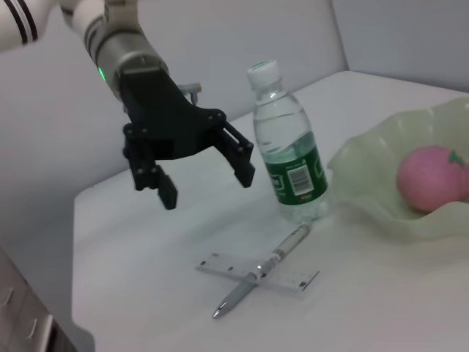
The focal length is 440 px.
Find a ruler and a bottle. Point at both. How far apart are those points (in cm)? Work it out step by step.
Ruler: pixel (220, 265), depth ≈ 47.1 cm
Bottle: pixel (289, 158), depth ≈ 45.0 cm
Difference across the image ≈ 13.4 cm
Depth difference = 47.1 − 45.0 = 2.1 cm
Total distance = √(difference across the image² + depth difference²) = √(13.4² + 2.1²) = 13.6 cm
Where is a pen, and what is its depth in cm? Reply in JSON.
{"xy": [294, 240], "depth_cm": 45.8}
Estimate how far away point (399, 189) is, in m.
0.43
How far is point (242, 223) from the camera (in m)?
0.54
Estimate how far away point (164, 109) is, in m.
0.38
